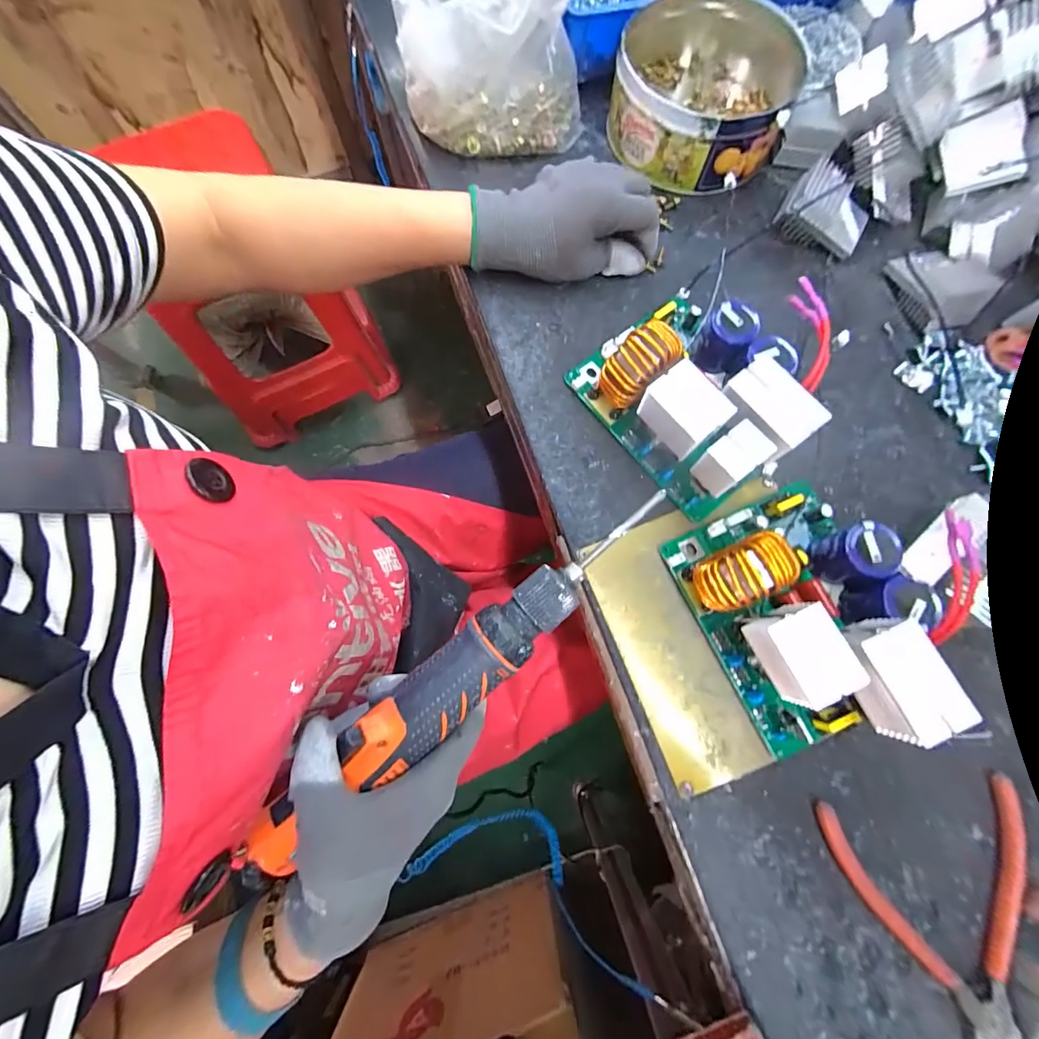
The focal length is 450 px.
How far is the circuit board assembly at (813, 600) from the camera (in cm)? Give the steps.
Opposite edges: (659, 554), (984, 554)
Actual size ≈ 20.0 cm
Size in pixels = 984 − 659 = 325 px
Distance from the camera = focal length × actual size ÷ size in pixels = 450 × 20.0 ÷ 325 = 27.7 cm
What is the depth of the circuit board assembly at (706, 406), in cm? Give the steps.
Opposite edges: (629, 455), (822, 299)
Actual size ≈ 17.3 cm
Size in pixels = √((822 − 629)² + (455 − 299)²) = 248 px
Distance from the camera = focal length × actual size ÷ size in pixels = 450 × 17.3 ÷ 248 = 31.4 cm
